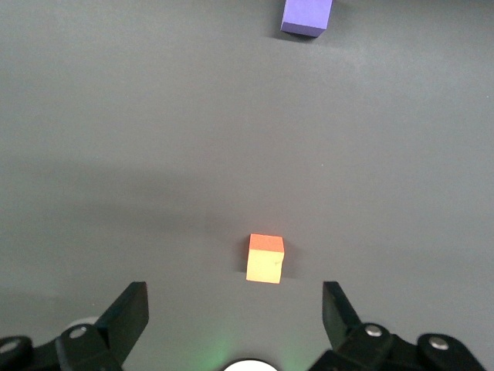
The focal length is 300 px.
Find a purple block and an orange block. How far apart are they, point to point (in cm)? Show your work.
Purple block: at (308, 15), depth ≈ 41.0 cm
Orange block: at (265, 259), depth ≈ 51.6 cm
Difference in the image plane ≈ 36.5 cm
Depth difference = 51.6 - 41.0 = 10.6 cm
Total distance = sqrt(difference in the image plane^2 + depth difference^2) = sqrt(36.5^2 + 10.6^2) = 38.0 cm
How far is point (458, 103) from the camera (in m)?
0.49
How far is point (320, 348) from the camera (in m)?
0.64
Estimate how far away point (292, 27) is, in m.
0.44
